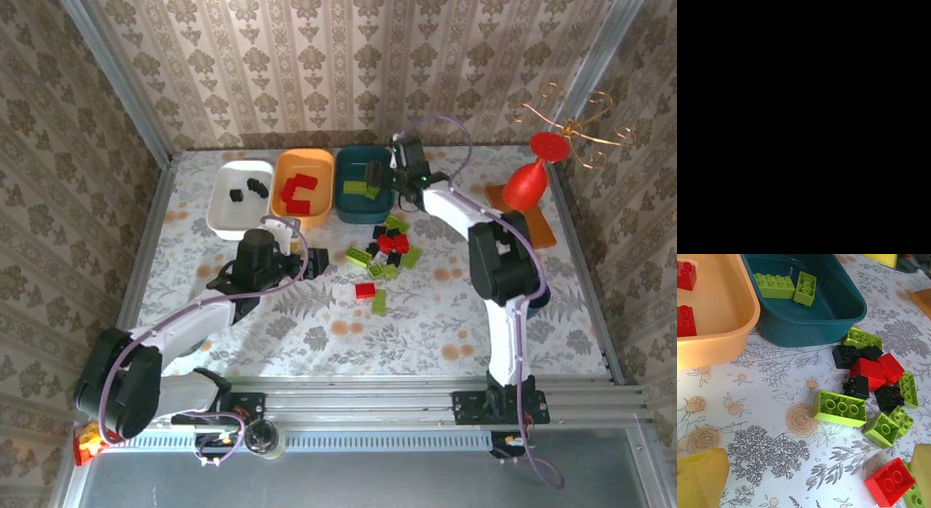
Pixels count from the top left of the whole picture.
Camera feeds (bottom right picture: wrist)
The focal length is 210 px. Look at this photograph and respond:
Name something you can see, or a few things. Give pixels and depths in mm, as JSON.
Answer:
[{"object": "red brick", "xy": [889, 482], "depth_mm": 219}, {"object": "lime brick", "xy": [840, 407], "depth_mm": 260}]

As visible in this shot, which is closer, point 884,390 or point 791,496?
point 791,496

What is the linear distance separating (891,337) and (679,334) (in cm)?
35.4

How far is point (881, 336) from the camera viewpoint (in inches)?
15.28

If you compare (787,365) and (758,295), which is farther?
(787,365)

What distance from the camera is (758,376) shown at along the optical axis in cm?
26.2

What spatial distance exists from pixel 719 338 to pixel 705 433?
95 mm

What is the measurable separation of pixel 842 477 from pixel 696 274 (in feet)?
1.132

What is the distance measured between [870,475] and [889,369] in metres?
0.150

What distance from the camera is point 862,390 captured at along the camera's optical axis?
26.0cm

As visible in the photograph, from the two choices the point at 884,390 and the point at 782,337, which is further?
the point at 884,390

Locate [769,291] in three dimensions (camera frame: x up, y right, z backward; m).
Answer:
(0.142, -0.054, -0.328)

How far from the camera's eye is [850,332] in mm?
340

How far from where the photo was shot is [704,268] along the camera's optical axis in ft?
1.061

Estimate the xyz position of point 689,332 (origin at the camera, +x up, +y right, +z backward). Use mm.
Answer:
(57, -133, -247)

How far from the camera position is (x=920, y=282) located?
59.8 cm

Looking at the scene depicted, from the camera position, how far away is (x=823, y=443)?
0.241 metres

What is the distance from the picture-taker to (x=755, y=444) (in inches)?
8.60
